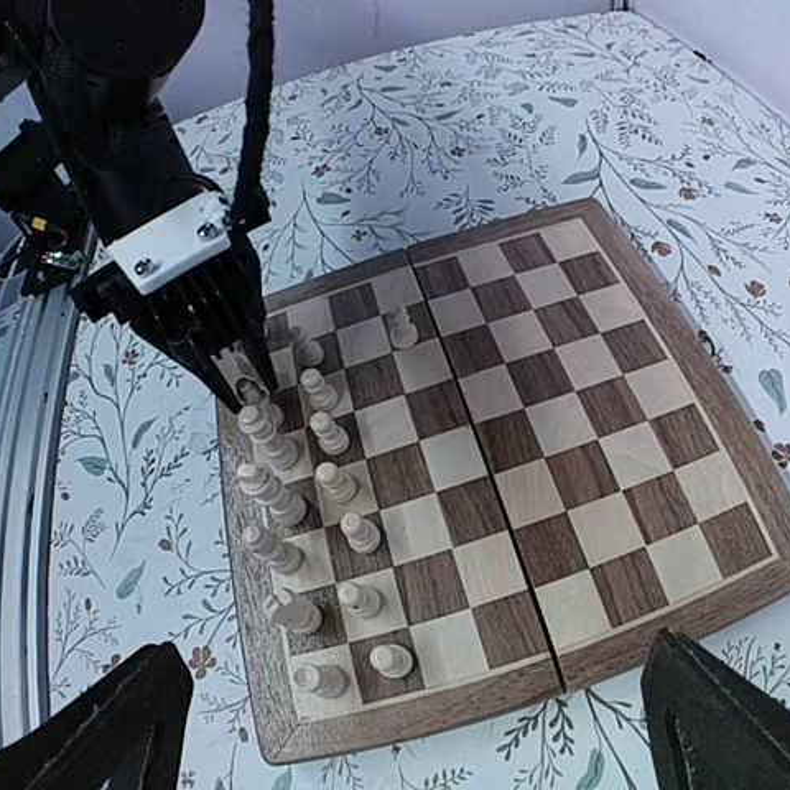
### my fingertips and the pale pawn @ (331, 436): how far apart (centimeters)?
20.4 cm

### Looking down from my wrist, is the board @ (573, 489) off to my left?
no

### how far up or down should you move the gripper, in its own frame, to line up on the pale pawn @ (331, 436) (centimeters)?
down: 5.8 cm

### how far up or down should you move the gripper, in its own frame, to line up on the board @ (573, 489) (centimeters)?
down: 6.8 cm

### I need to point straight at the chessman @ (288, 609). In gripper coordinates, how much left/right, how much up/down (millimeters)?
left: 54 mm; down: 107 mm

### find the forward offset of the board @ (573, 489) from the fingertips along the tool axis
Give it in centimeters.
15.6 cm

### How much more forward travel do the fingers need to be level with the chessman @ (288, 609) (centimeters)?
11.4 cm

